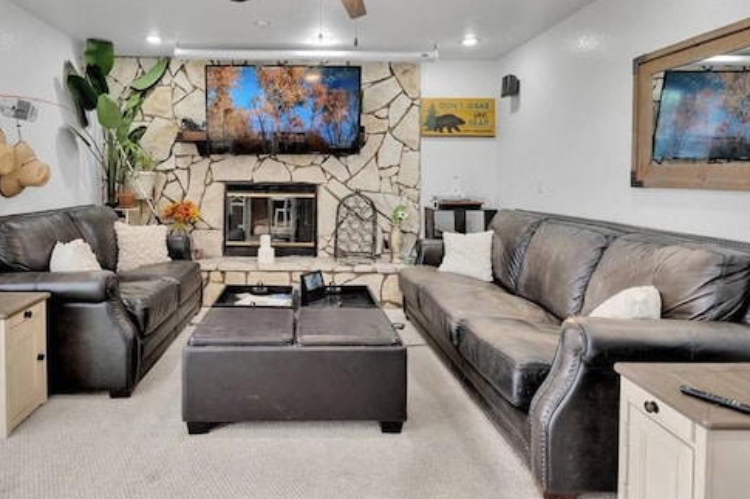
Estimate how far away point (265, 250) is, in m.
5.03
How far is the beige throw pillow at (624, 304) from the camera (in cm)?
212.7
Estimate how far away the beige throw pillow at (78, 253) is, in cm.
322.3
